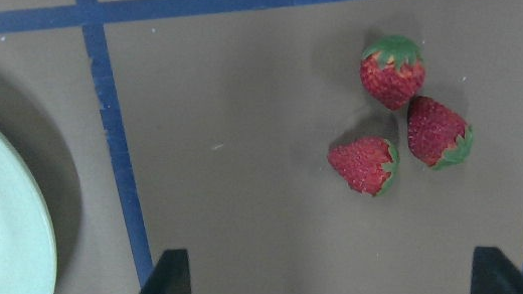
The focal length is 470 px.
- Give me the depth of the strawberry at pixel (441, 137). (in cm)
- 23.5 cm
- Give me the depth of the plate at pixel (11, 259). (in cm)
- 24.0 cm
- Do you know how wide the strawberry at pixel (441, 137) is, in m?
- 0.036 m
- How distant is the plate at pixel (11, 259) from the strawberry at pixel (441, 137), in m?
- 0.226 m
